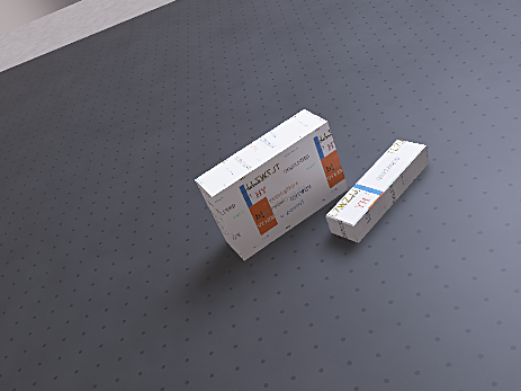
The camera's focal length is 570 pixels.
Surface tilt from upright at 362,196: 90°
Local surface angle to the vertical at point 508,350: 90°
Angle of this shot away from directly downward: 53°
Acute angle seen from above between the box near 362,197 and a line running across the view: 47°
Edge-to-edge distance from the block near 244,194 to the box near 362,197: 1.5 cm
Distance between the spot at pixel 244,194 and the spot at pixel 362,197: 7.4 cm
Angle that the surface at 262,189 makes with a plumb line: 0°
